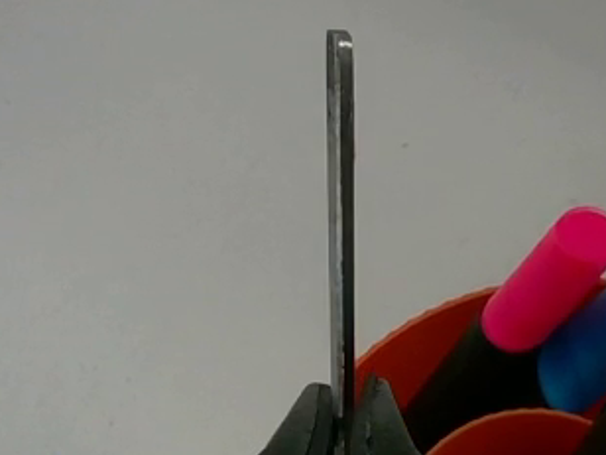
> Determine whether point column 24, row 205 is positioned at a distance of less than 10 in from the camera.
no
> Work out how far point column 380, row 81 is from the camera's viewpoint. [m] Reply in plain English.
Point column 380, row 81 is at a depth of 0.389 m.
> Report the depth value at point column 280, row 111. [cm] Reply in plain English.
In camera coordinates, point column 280, row 111 has a depth of 40.8 cm.
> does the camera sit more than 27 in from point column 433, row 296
no
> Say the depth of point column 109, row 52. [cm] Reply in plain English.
The distance from the camera to point column 109, row 52 is 49.3 cm.
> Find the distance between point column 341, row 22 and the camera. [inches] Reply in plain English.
From the lens, point column 341, row 22 is about 16.6 in away.
